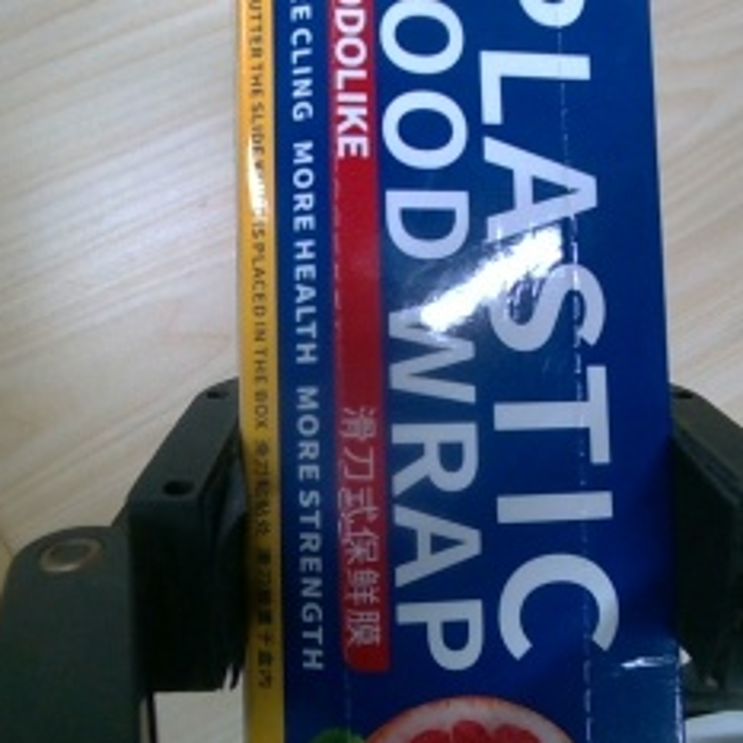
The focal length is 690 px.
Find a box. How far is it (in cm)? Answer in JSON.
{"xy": [454, 368], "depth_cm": 8.6}
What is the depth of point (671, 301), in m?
0.314
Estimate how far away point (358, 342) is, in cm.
8.5
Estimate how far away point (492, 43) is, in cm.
9.0
